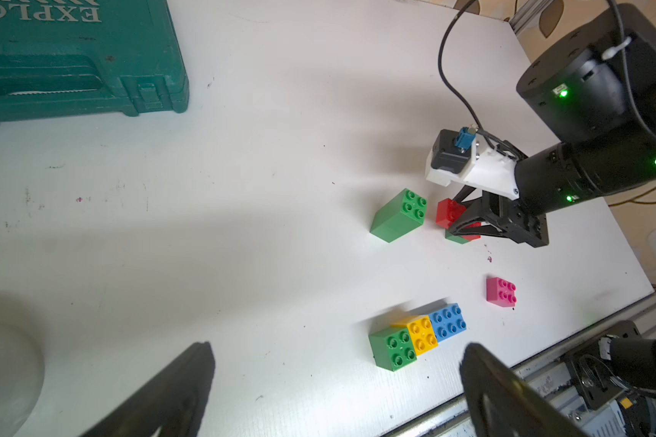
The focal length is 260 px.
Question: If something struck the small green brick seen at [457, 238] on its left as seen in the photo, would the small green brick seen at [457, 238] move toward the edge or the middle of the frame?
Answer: the edge

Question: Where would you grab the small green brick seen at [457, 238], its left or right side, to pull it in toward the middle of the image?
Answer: left

